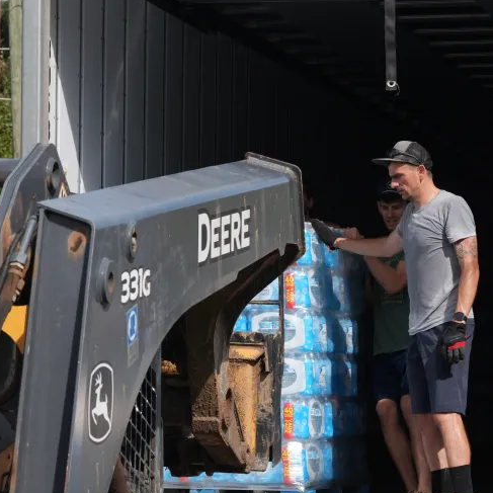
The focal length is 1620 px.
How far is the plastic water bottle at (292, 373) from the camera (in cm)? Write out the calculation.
Edges: (293, 358), (293, 394)
Physical size ≈ 16.9 cm
Size in the image = 394 - 358 = 36 px
Depth = focal length · physical size / size in the image = 1620 · 16.9 / 36 = 760.5 cm
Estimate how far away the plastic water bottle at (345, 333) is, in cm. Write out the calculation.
Edges: (345, 317), (345, 354)
Physical size ≈ 18.6 cm
Size in the image = 354 - 317 = 37 px
Depth = focal length · physical size / size in the image = 1620 · 18.6 / 37 = 814.4 cm
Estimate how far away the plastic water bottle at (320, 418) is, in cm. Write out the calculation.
Edges: (317, 398), (317, 439)
Physical size ≈ 19.8 cm
Size in the image = 439 - 398 = 41 px
Depth = focal length · physical size / size in the image = 1620 · 19.8 / 41 = 782.3 cm
